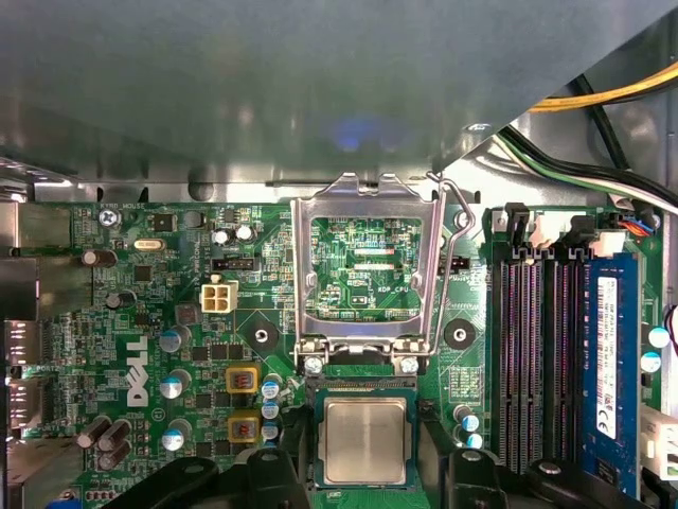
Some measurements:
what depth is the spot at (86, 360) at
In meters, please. 0.156 m.
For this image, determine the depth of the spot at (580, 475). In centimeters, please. 10.1 cm.
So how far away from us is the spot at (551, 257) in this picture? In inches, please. 6.0 in.
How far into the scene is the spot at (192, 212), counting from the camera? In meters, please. 0.155 m.
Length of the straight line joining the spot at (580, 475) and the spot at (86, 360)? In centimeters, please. 16.4 cm.
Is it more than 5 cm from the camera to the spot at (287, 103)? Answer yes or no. Yes.
